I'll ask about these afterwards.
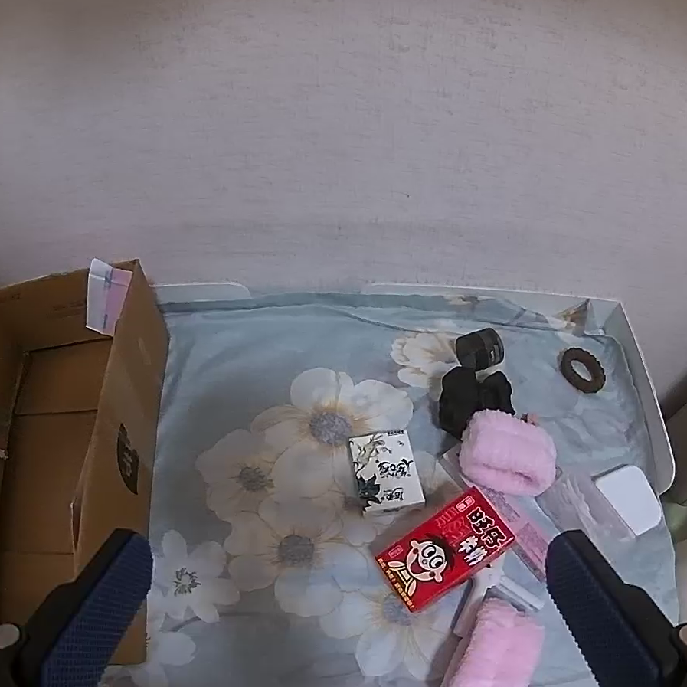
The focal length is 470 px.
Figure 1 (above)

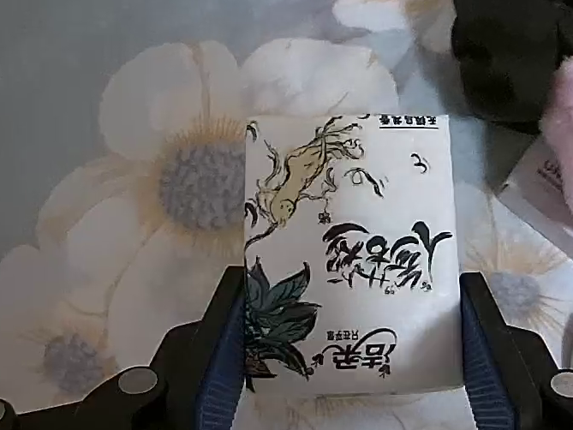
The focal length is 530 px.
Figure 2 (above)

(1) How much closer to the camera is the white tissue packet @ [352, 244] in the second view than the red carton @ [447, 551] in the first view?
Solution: 178mm
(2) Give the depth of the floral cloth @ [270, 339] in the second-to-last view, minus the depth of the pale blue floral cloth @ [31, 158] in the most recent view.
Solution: 247mm
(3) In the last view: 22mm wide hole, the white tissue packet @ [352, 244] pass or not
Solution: no
